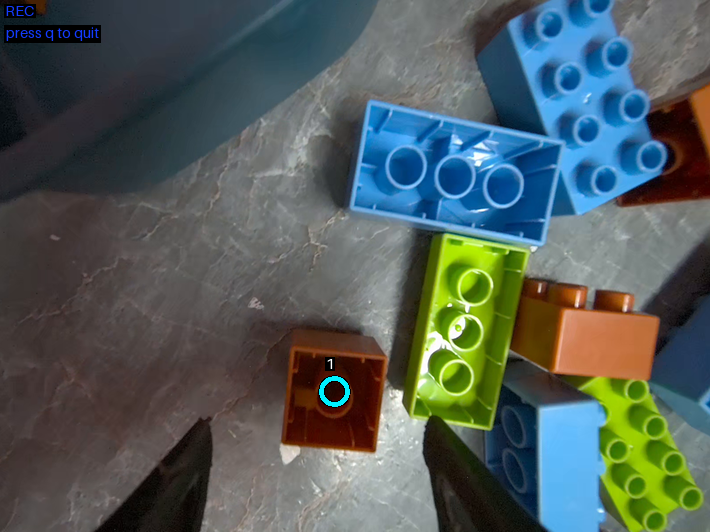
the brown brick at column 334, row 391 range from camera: 4.2 inches.
